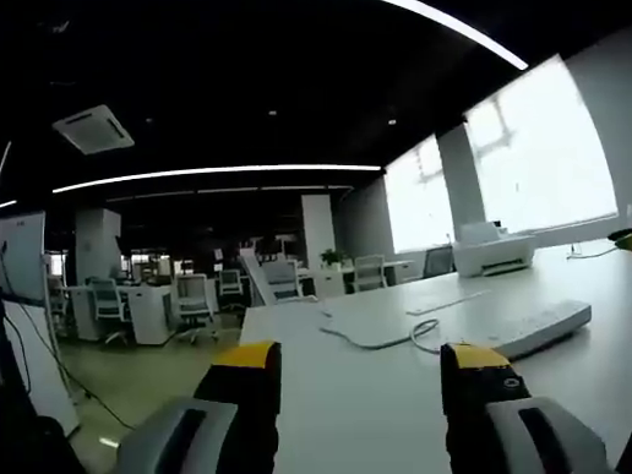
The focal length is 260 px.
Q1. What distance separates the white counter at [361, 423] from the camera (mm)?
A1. 211 millimetres

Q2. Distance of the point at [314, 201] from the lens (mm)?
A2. 6051 millimetres

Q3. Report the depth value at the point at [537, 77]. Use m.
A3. 1.575 metres

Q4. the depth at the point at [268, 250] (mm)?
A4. 5820 millimetres

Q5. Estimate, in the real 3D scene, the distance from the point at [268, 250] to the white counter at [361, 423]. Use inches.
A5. 225.2 inches

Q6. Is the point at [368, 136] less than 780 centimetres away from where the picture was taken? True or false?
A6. true

